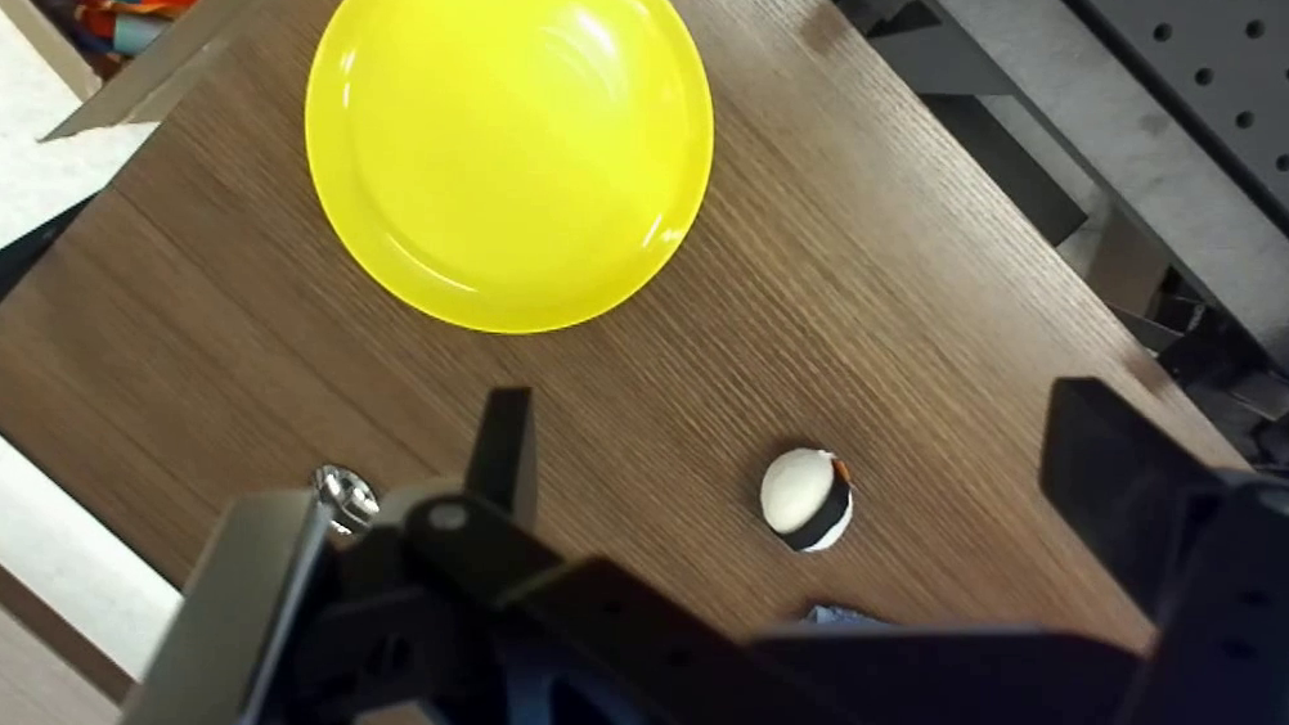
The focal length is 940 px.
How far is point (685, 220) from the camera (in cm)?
44.0
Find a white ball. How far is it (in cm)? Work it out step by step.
Location: (803, 499)
Opposite edges: (807, 447), (807, 552)
Size in pixels = 552 - 447 = 105 px
Physical size: about 5.0 cm
Depth = focal length * physical size / size in pixels = 940 * 5.0 / 105 = 44.8 cm
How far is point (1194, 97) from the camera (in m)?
0.39
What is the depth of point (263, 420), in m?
0.49
